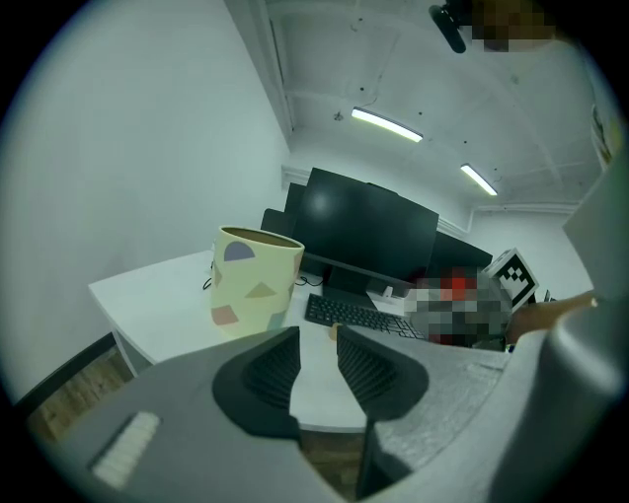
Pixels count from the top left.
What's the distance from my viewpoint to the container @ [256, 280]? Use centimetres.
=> 22.3
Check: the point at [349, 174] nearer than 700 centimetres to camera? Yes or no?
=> Yes
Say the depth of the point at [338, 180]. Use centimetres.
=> 49.5
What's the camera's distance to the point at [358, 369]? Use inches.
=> 2.9
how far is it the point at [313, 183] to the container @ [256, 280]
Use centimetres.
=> 40.5
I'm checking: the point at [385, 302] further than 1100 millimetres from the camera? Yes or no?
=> No
